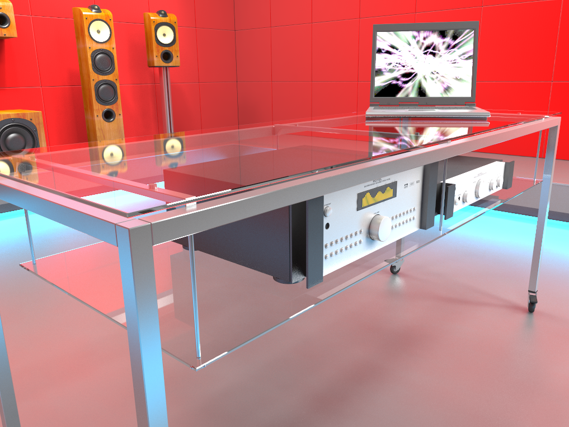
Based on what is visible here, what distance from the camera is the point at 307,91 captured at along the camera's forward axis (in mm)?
4570

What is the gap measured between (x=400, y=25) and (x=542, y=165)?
191 centimetres

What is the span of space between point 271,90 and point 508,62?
2238 mm

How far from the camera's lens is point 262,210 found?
0.62 m

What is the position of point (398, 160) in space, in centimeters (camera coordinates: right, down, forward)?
(20, -9, 85)

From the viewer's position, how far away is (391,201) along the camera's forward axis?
946 mm

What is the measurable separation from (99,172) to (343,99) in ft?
12.6

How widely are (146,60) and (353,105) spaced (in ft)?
6.07

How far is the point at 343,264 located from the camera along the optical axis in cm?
86

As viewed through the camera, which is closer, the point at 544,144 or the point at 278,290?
the point at 278,290

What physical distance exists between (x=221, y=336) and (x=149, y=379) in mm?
147

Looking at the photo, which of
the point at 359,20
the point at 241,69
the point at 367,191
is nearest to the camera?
the point at 367,191

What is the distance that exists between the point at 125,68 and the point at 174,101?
0.56 meters

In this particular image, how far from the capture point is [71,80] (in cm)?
389

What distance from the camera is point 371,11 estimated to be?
397 cm

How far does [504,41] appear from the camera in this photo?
336cm

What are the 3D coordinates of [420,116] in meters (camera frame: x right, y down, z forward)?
(0.38, -0.27, 1.40)

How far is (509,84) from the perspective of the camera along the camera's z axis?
3397mm

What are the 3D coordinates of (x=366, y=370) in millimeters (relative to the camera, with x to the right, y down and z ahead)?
(235, 448, 1415)

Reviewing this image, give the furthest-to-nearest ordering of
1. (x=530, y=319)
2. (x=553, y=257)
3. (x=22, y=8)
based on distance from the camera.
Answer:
1. (x=22, y=8)
2. (x=553, y=257)
3. (x=530, y=319)

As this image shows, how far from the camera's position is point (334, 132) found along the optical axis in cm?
110

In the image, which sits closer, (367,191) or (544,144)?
(367,191)
